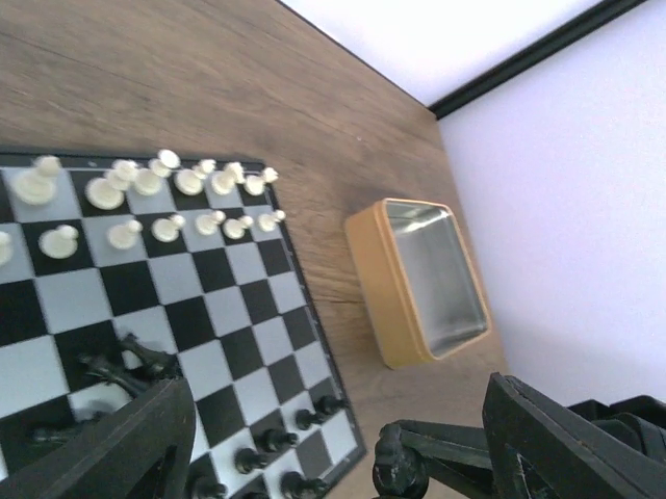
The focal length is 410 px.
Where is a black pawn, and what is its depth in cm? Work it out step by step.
Position in the image: (248, 460)
Opposite edges: (236, 464), (264, 455)
Size in the image = √((264 − 236)² + (464 − 455)²) = 29 px
Real size ≈ 1.9 cm
Depth = focal length × real size / size in the image = 410 × 1.9 / 29 = 26.9 cm
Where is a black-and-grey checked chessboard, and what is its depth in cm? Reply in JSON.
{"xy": [221, 301], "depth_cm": 29.6}
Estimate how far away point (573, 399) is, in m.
0.674
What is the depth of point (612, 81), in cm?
68.5
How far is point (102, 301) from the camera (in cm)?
23.6
